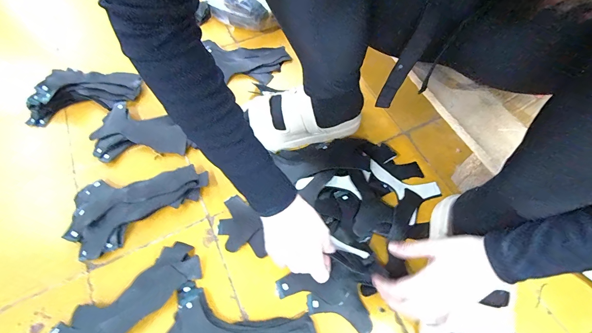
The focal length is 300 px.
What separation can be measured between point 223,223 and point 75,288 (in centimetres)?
23.7

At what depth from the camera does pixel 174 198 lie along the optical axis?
51.0 cm

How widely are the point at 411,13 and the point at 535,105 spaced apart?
285mm

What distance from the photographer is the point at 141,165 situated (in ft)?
1.826

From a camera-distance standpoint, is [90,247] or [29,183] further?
[29,183]

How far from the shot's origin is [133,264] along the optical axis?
473mm

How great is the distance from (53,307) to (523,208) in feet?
2.090

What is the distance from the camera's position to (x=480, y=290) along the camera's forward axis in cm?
34.6

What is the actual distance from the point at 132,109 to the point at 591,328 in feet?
2.814

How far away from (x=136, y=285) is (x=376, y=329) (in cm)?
35.6

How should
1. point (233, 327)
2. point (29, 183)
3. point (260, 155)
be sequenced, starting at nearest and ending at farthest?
point (260, 155) < point (233, 327) < point (29, 183)

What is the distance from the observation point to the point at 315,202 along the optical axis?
0.498 meters

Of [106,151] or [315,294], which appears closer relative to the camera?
[315,294]

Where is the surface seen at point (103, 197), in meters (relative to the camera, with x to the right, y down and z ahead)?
(-0.329, 0.053, 0.511)

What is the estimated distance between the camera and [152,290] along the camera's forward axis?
436 mm

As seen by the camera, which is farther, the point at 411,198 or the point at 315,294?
the point at 411,198

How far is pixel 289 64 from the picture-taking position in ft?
2.246

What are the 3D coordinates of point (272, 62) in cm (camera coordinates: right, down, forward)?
(-5.3, -23.7, 68.2)

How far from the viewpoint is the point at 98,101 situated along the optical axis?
62.7cm

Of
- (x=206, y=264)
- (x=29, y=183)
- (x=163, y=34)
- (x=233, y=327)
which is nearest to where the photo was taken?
(x=163, y=34)

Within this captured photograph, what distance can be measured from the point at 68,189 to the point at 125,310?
0.336 m

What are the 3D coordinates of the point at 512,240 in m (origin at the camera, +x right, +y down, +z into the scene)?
(0.225, 0.077, 0.312)

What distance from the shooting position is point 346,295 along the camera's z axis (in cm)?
44.6
